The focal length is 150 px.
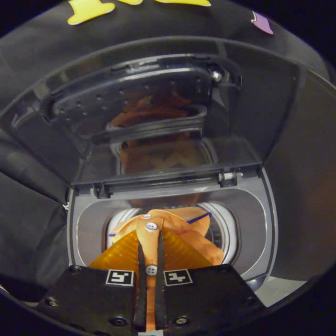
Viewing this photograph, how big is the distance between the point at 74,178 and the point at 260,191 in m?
0.314

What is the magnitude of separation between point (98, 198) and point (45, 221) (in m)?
0.979

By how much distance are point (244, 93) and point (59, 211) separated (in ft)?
4.119

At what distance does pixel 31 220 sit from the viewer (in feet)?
1.965

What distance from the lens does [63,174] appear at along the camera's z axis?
20.9cm

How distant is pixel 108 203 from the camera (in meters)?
0.242

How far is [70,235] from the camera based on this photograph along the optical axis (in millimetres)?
206

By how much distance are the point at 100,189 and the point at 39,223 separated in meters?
0.963

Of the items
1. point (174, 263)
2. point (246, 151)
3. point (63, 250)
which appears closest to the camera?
point (174, 263)

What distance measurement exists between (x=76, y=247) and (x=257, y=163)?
0.358 m

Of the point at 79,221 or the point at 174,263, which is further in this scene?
the point at 79,221

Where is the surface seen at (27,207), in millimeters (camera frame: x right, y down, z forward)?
(-847, 282, 572)

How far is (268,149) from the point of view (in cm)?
18.6

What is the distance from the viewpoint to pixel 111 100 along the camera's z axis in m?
0.116

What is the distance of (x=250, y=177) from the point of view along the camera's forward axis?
0.222 metres

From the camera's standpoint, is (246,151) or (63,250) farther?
(63,250)

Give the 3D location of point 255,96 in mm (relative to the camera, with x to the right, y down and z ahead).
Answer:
(96, -87, 121)

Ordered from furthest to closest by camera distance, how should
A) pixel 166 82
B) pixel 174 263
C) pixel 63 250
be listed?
1. pixel 63 250
2. pixel 166 82
3. pixel 174 263

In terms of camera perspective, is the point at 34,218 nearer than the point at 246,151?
No

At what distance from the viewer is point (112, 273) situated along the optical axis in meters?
0.056

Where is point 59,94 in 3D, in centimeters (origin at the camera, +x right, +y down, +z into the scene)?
(-10.0, -8.2, 9.7)

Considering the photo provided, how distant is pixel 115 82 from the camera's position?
0.330ft

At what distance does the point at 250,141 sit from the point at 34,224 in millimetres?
1201
